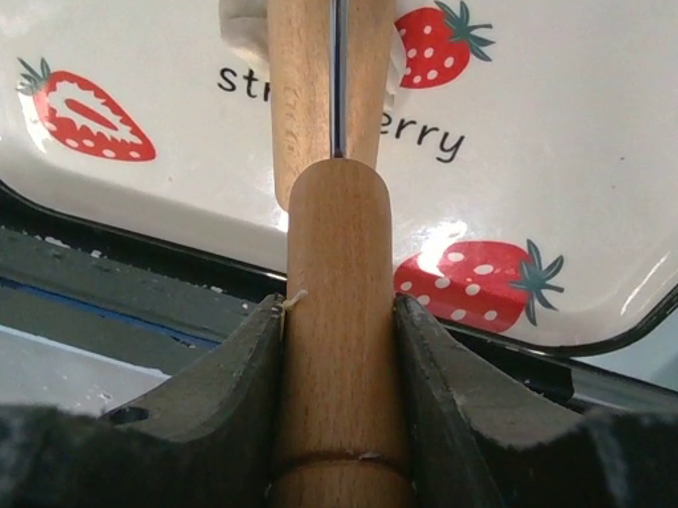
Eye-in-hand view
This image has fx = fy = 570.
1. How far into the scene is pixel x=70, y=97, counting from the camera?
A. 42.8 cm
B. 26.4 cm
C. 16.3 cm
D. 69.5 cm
B
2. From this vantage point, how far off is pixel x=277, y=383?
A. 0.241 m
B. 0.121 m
B
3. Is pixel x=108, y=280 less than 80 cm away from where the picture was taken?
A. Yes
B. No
A
